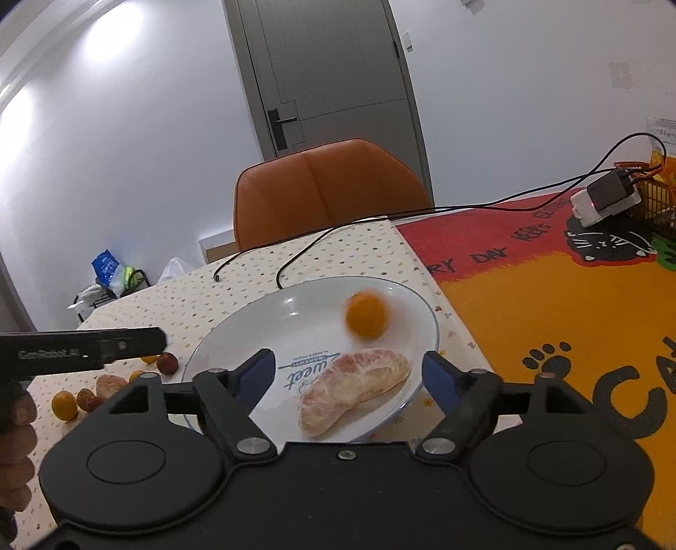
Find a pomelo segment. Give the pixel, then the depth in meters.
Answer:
(355, 383), 0.210 meters

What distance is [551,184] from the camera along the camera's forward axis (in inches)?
28.93

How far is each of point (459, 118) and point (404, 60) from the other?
629mm

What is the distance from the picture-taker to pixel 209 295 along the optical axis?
45.8cm

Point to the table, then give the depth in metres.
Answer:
[347,250], 0.488 metres

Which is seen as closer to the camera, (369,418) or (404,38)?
(369,418)

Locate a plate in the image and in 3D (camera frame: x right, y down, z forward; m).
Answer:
(237,339), at (-0.106, 0.057, 0.288)

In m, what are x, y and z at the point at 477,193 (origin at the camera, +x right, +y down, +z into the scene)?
(0.553, -0.370, 1.233)

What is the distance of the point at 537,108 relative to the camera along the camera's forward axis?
2.174 ft

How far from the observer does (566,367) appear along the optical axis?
19.2 centimetres

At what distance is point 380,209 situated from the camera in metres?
0.767

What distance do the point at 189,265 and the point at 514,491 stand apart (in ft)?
6.440

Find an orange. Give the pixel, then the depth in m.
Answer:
(366, 315), 0.250 m

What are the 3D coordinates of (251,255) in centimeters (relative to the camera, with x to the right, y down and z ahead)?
(-18.2, -4.7, 57.5)

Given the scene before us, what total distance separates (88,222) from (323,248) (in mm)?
2040

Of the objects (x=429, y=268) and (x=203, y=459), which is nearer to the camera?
(x=203, y=459)

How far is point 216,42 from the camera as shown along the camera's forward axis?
1.275 meters

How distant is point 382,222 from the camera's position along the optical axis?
56.7cm

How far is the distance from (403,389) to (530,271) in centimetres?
22.9

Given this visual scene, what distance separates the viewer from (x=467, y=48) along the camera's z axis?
33.33 inches

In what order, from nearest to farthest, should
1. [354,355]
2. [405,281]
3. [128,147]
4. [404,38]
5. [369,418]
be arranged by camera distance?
[369,418]
[354,355]
[405,281]
[404,38]
[128,147]
